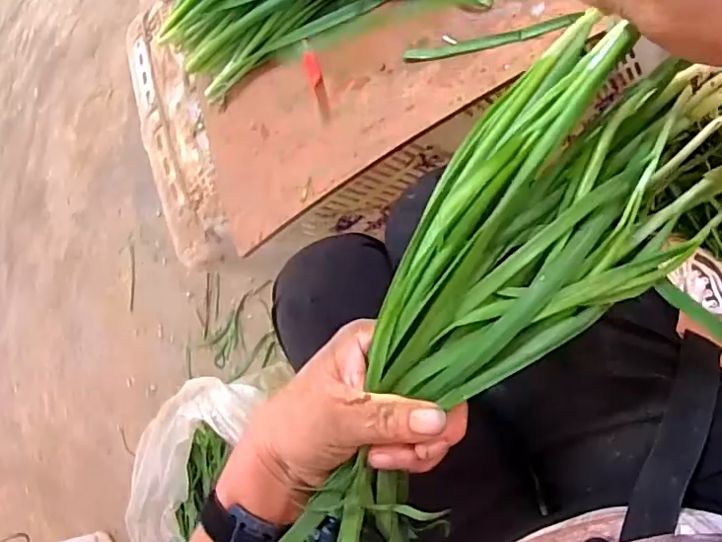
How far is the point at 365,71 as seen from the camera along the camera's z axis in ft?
1.588

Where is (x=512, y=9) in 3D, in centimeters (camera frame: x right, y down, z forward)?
(10.0, -19.9, 41.9)

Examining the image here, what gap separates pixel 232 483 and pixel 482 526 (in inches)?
9.55

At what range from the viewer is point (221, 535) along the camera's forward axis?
301mm

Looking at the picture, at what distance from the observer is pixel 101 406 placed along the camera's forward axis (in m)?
1.310

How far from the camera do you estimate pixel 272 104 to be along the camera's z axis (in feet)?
1.762

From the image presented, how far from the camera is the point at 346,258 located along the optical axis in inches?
17.79

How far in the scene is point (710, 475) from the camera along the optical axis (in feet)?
0.983

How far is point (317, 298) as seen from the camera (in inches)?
16.74

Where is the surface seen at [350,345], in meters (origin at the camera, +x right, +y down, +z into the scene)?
(-0.005, 0.036, 0.295)

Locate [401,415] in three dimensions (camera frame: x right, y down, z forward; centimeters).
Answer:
(1.7, 6.4, 26.7)

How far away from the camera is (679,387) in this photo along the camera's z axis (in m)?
0.334

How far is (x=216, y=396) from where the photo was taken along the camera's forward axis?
0.696m
